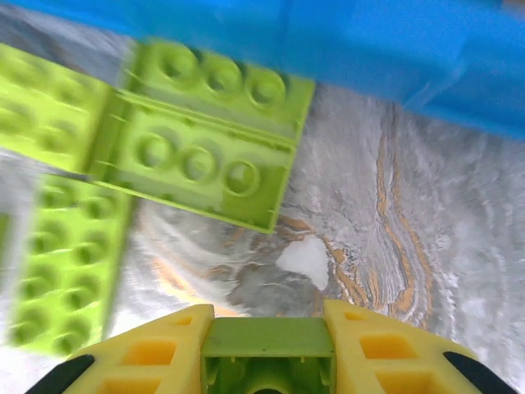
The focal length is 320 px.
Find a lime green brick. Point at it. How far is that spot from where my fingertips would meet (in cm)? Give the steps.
Where the fingertips would meet: at (267, 318), depth ≈ 9.3 cm
Lime green brick: at (75, 242), depth ≈ 11.3 cm
Ahead = object depth - fingertip depth = 11.3 - 9.3 = 2.0 cm
Right of the fingertips ≈ -6.8 cm
Down from the fingertips ≈ -1.9 cm
Distance = √(ahead² + right² + down²) = √(2.0² + (-6.8)² + (-1.9)²) = 7.3 cm
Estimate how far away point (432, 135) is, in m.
0.124
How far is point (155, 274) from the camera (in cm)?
12.3
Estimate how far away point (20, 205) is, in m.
0.123
